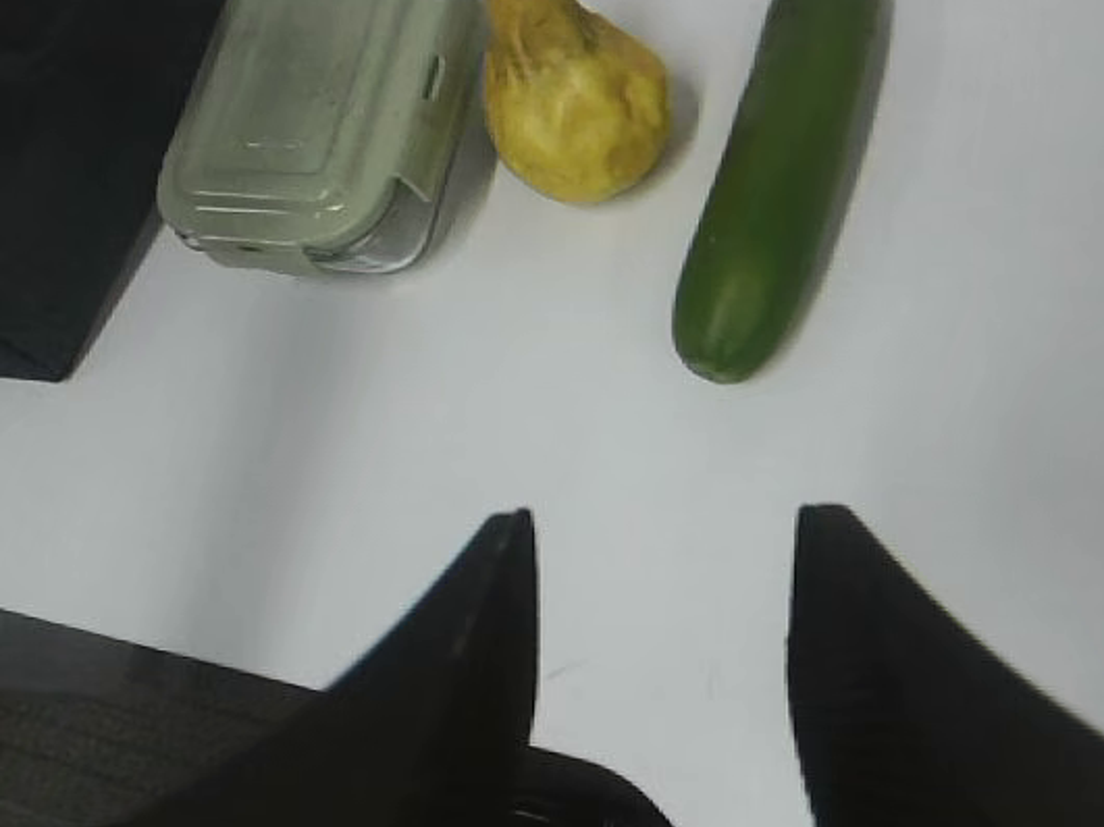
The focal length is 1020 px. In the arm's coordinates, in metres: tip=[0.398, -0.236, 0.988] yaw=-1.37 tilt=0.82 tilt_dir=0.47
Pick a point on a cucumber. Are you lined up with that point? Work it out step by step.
Cucumber: pixel (778, 154)
Where the gripper would land if it went straight down: (833, 674)
Offset right in the picture ≈ -0.004 m
Offset up in the picture ≈ 0.163 m
Picture right, in the arm's axes = (cos(yaw), sin(yaw)) = (cos(-1.37), sin(-1.37)) = (0.199, -0.980)
Picture up, in the arm's axes = (-sin(yaw), cos(yaw)) = (0.980, 0.199)
Move = offset right × picture right + offset up × picture up = -0.004 × (0.199, -0.980) + 0.163 × (0.980, 0.199) = (0.159, 0.036) m
New position = tip + move = (0.398, -0.236) + (0.159, 0.036) = (0.557, -0.200) m
Length of the move = √(0.159² + 0.036²) = 0.163 m
Lined up (within 0.02 m)? 0.163 ≥ 0.02, so no
